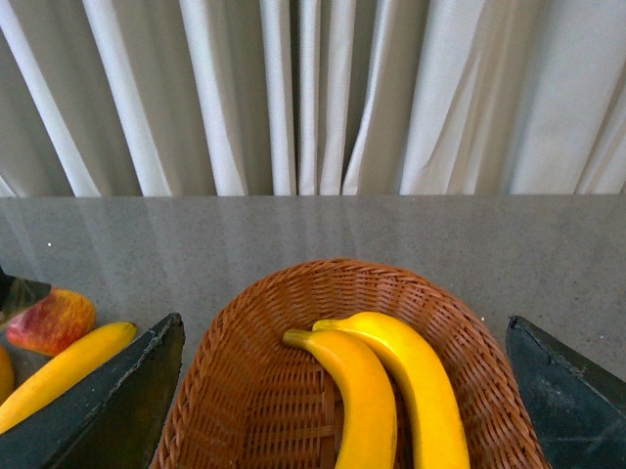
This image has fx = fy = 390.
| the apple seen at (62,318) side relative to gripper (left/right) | left |
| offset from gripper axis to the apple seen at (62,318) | 10 in left; 7 in down |
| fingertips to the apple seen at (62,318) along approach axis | 8 in |
